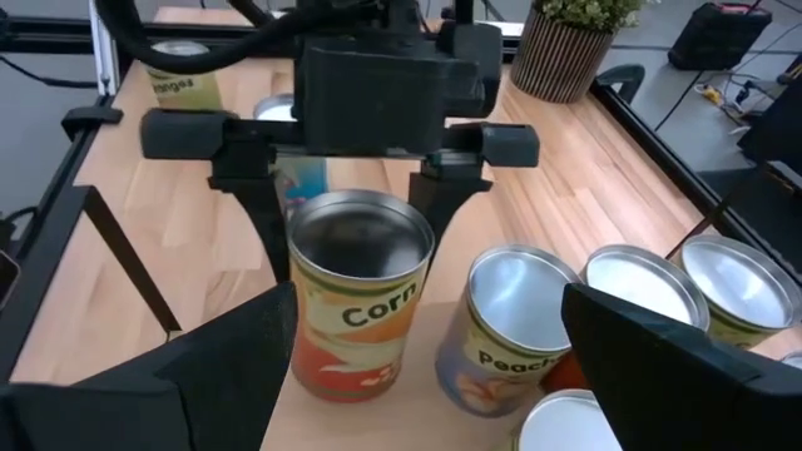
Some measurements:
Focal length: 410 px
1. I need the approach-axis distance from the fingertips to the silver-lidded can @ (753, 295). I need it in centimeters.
11.3
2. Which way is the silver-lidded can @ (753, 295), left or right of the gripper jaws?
right
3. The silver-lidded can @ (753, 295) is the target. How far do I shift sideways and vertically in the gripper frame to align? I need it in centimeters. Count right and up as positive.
19.8, -6.4
